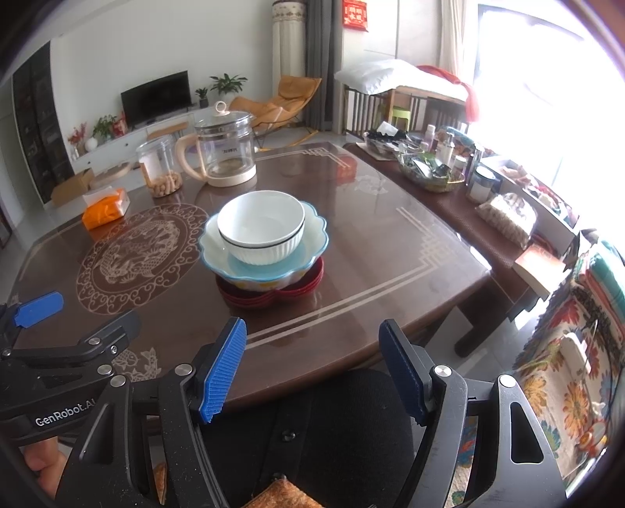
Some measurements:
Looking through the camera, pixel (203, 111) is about 215 centimeters away.
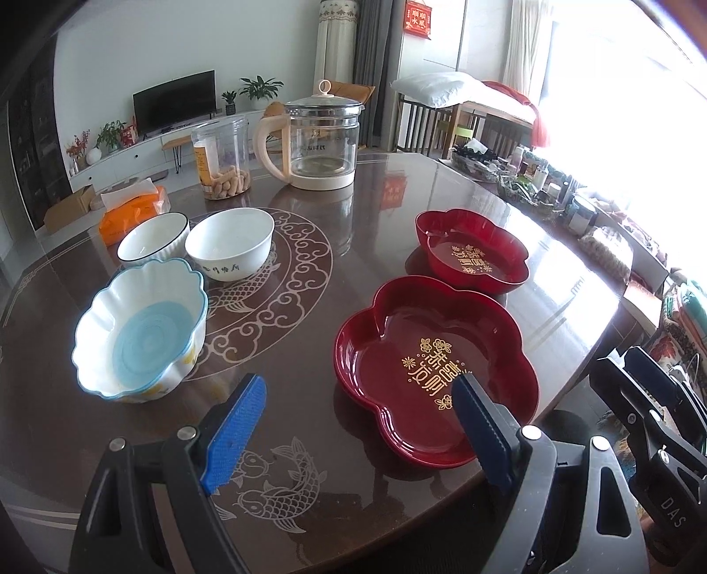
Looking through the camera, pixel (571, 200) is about 68 centimeters away.
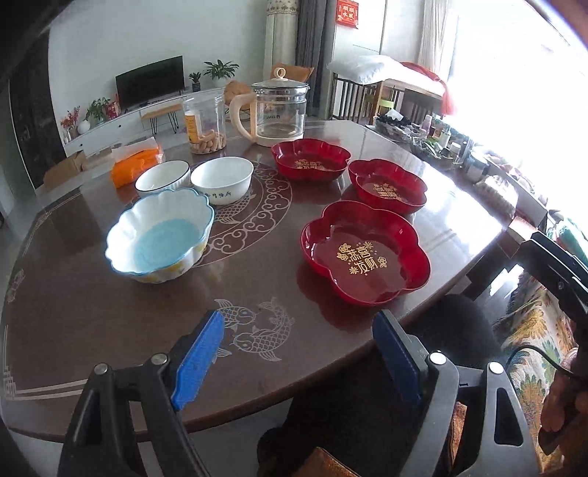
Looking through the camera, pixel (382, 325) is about 10 centimeters away.
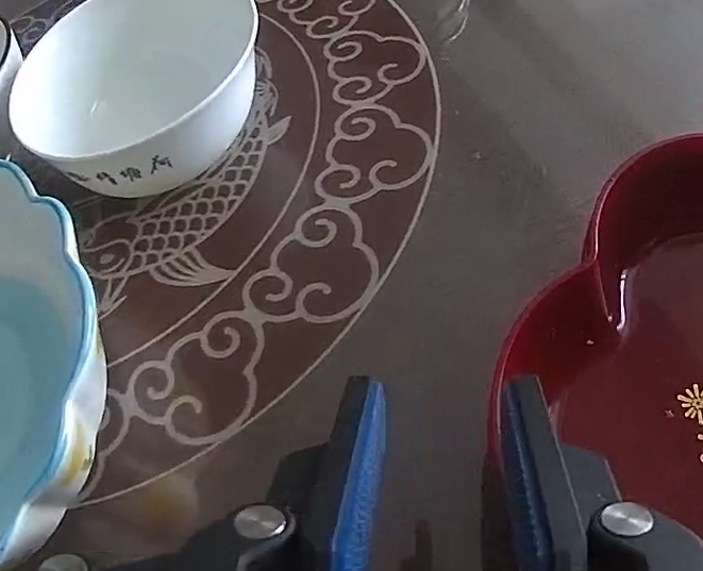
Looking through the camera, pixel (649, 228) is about 20 centimeters away.
